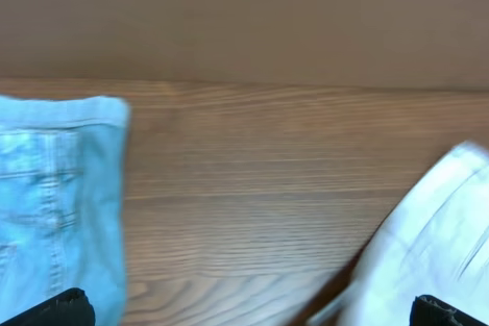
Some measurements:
To center the gripper on the denim at 19,157, go left or right?
Answer: left
Give me the depth of the denim at 19,157. (Unit: cm) Number only.
Answer: 29.5
